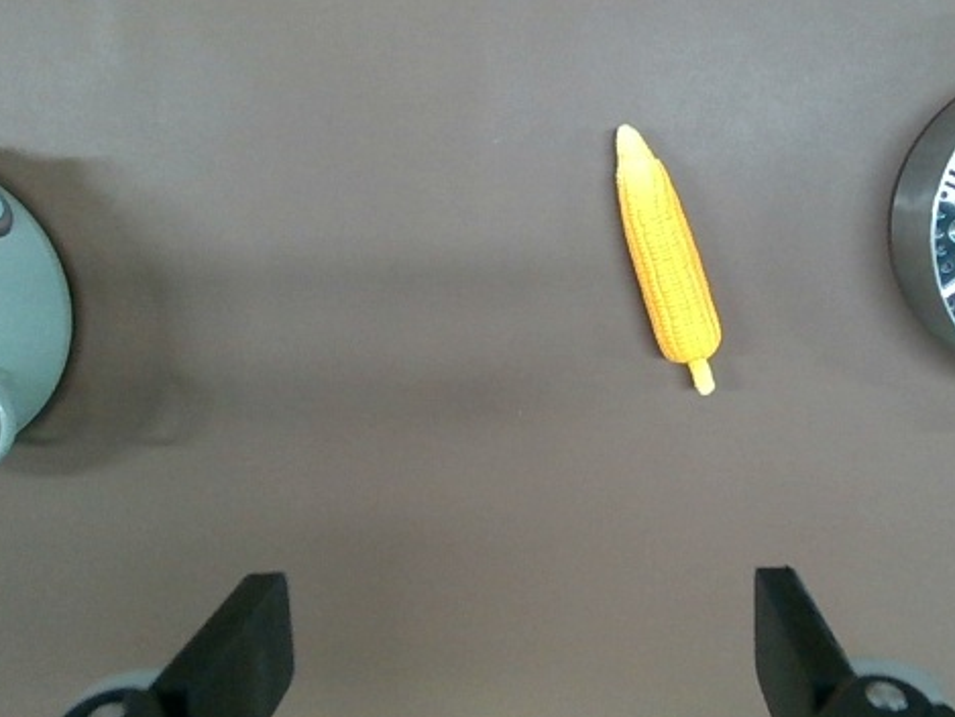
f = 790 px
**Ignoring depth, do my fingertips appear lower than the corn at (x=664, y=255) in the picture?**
yes

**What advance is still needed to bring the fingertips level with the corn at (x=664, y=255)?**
41.3 cm

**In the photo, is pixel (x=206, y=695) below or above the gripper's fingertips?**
below

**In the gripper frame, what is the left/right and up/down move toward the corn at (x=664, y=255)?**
7.8 cm to the right; 4.0 cm up

